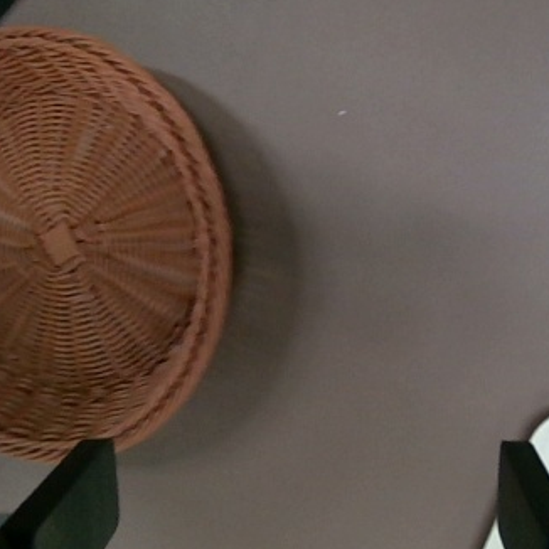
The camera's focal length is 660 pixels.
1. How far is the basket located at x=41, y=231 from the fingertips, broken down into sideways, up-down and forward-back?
8.7 in left; 0.2 in up; 12.7 in forward
